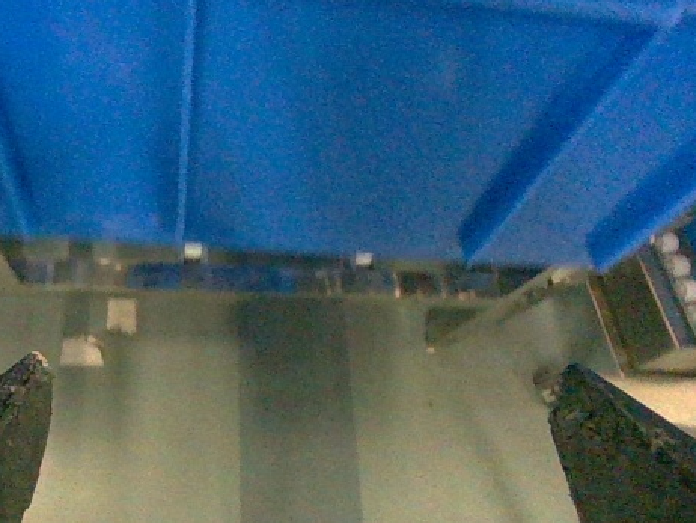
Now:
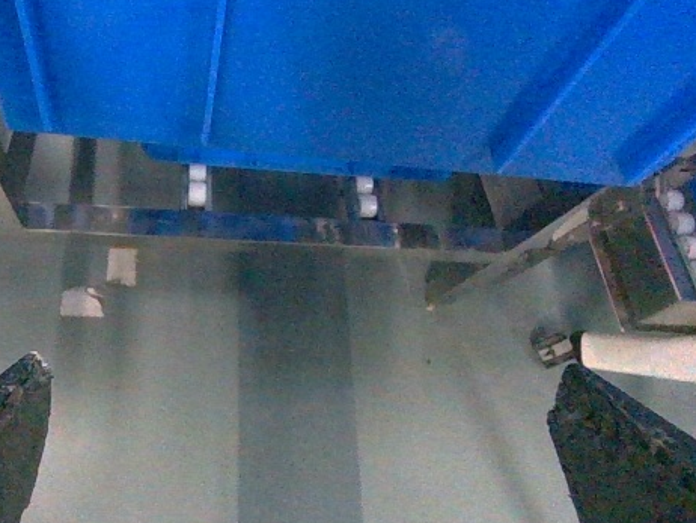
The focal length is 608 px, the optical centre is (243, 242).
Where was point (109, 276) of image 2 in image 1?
[109, 325]
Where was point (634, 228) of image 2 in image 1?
[629, 272]
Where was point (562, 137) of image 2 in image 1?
[530, 229]
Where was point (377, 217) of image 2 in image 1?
[374, 268]
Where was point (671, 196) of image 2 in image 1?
[666, 239]
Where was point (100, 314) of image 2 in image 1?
[100, 361]
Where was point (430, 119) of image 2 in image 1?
[399, 217]
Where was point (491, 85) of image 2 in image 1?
[456, 187]
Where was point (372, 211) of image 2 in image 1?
[367, 264]
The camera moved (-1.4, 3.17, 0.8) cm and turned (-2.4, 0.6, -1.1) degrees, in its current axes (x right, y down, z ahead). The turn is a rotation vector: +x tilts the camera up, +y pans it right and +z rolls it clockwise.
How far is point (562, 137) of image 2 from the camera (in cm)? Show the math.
Match in image 1: (530, 229)
Lens distortion: small
Without the rotation = (530, 229) rotated by (2.4, -0.6, 1.1) degrees = (523, 209)
Disparity in y = 209 - 137 = 72 px
Pixels from centre = 209 - 242 = -33 px
Depth = (focal length × move down - pixels from centre × move ahead) / disparity = (608 × 3.17 - (-33) × 0.8) / 72 = (1927.36 - (-26.4)) / 72 = 1953.76 / 72 = 27.1 cm
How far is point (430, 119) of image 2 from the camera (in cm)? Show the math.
Match in image 1: (399, 217)
Lens distortion: small
Without the rotation = (399, 217) rotated by (2.4, -0.6, 1.1) degrees = (393, 194)
Disparity in y = 194 - 119 = 75 px
Pixels from centre = 194 - 242 = -48 px
Depth = (focal length × move down - pixels from centre × move ahead) / disparity = (608 × 3.17 - (-48) × 0.8) / 75 = (1927.36 - (-38.4)) / 75 = 1965.76 / 75 = 26.2 cm
